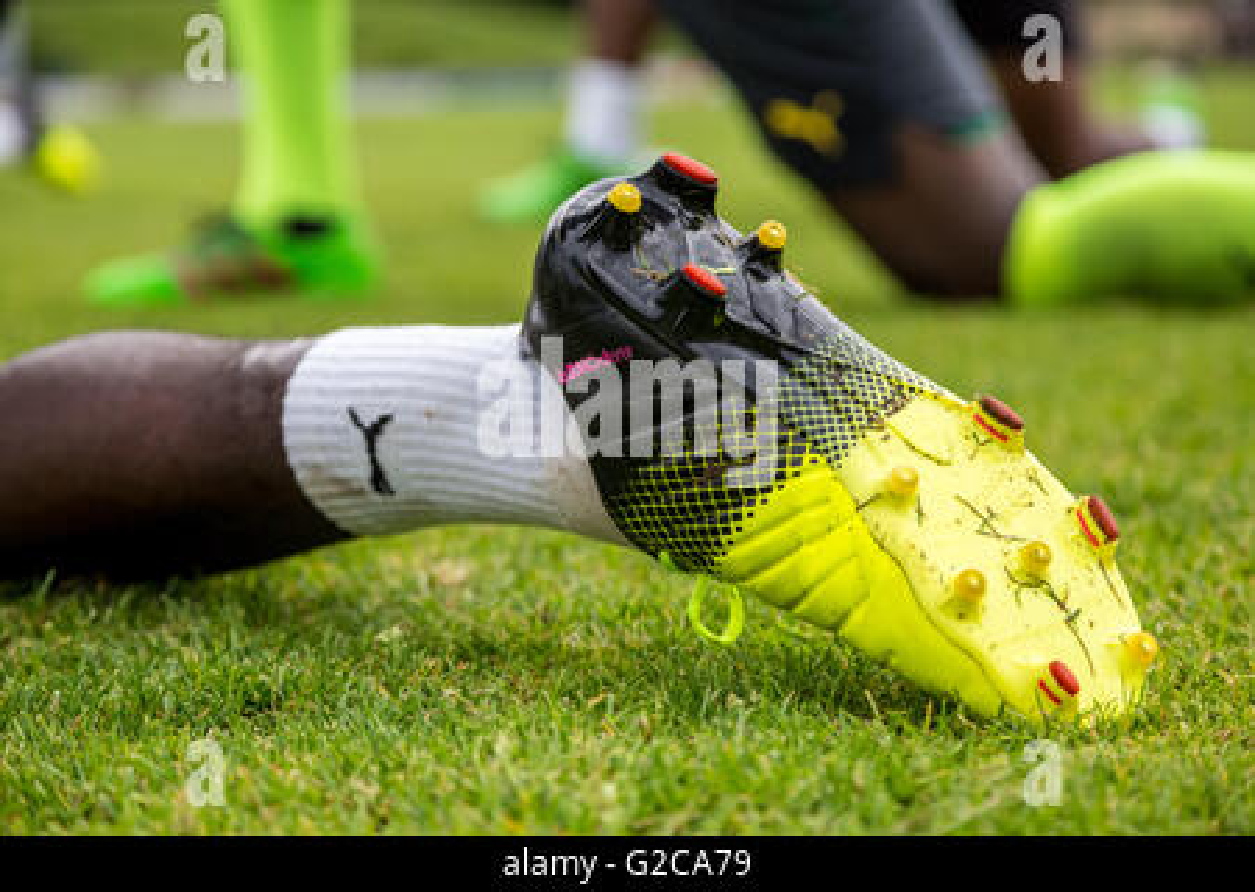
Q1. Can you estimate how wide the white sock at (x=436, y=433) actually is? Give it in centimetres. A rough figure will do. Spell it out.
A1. nine centimetres

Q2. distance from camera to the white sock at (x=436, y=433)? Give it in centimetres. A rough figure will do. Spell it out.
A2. ninety-seven centimetres

